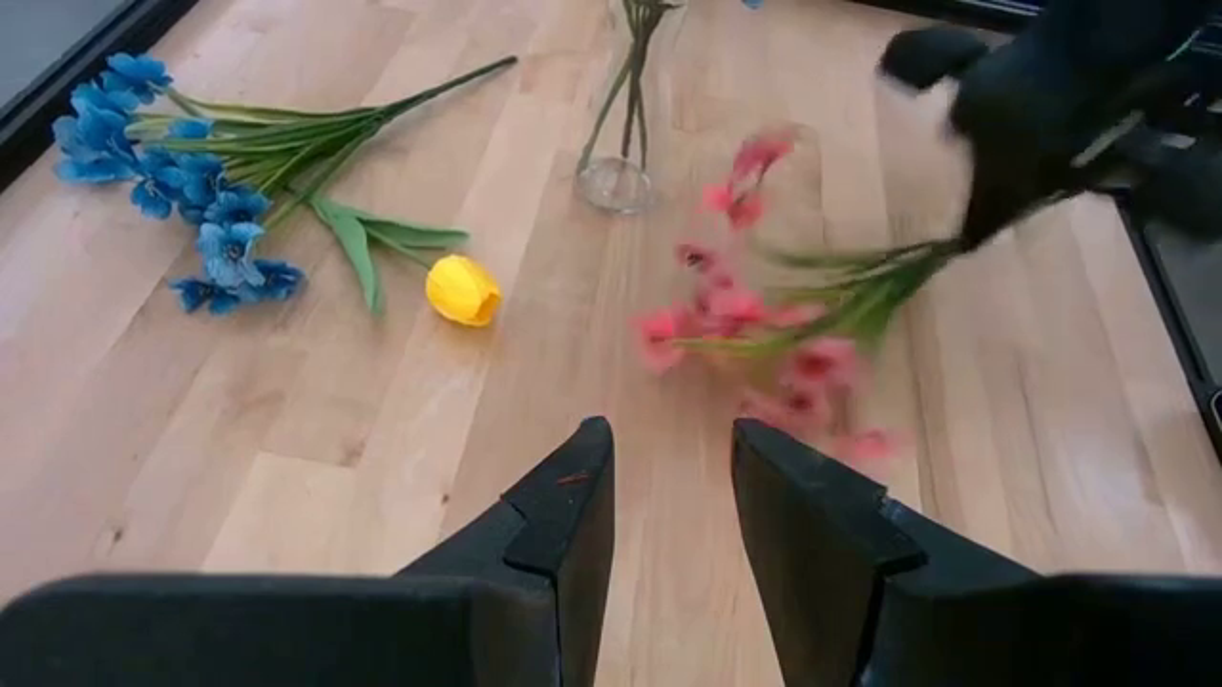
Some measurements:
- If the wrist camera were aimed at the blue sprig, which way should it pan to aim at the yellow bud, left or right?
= right
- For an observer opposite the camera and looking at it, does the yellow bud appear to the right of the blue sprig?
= no
